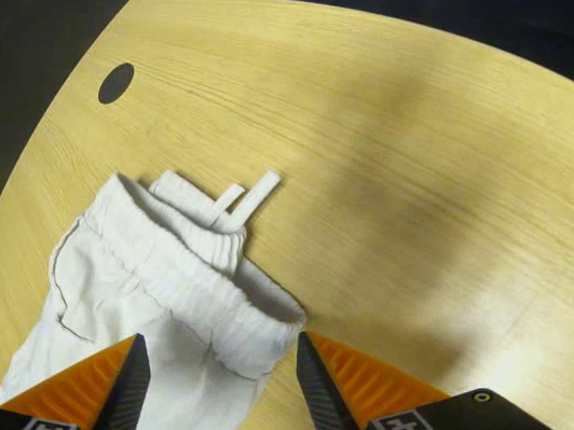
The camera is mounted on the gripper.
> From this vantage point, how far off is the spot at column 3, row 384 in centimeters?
25.5 cm.
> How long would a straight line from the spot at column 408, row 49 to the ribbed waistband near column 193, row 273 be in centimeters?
20.6 cm.
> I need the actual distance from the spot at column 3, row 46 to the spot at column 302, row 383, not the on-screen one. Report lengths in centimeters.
42.1 cm.
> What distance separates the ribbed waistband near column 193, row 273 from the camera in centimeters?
18.5 cm.
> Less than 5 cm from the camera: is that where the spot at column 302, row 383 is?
No.
